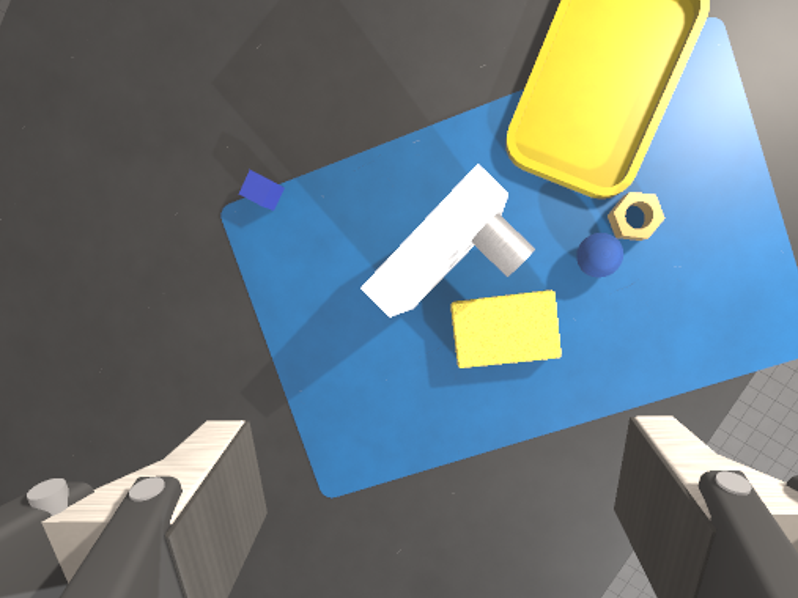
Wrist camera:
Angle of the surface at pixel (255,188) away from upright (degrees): 90
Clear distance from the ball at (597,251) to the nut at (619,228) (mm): 6
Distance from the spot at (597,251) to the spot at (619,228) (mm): 38
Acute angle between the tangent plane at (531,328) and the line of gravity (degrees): 90
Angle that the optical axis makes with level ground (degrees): 80
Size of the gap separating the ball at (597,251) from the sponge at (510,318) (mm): 32
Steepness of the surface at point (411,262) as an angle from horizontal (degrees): 0
